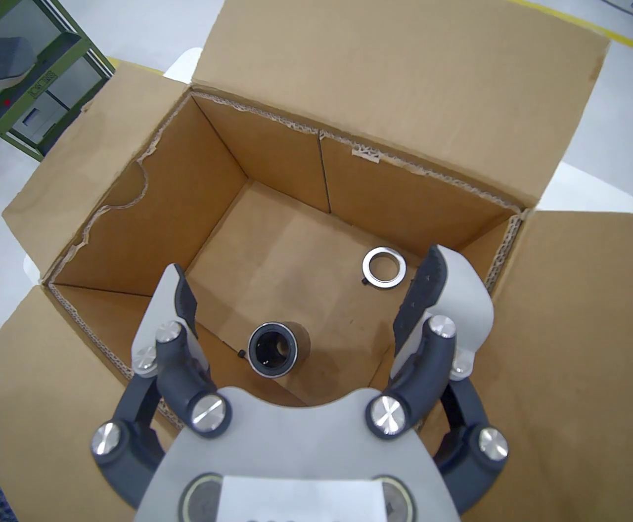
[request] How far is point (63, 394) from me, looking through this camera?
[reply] 15.1 cm
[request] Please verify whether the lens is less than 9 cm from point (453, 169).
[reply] nope
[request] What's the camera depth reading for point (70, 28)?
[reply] 100.7 cm
